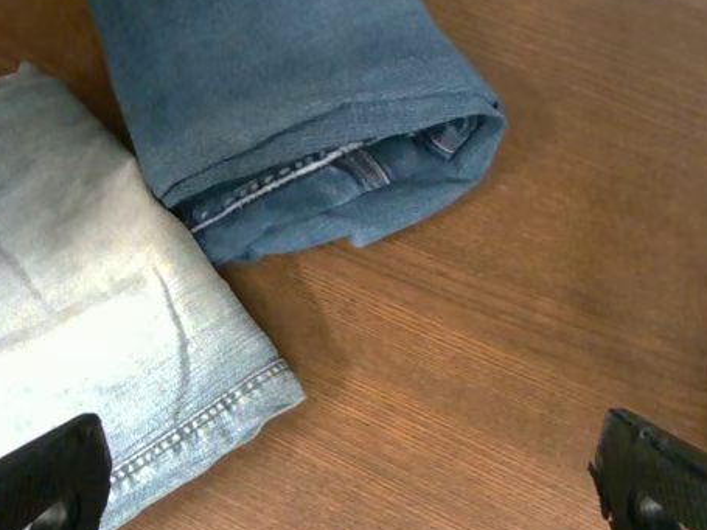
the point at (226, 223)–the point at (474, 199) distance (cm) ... 14.7
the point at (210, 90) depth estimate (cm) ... 26.9
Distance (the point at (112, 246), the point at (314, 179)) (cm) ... 10.9
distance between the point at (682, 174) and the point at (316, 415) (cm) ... 26.4
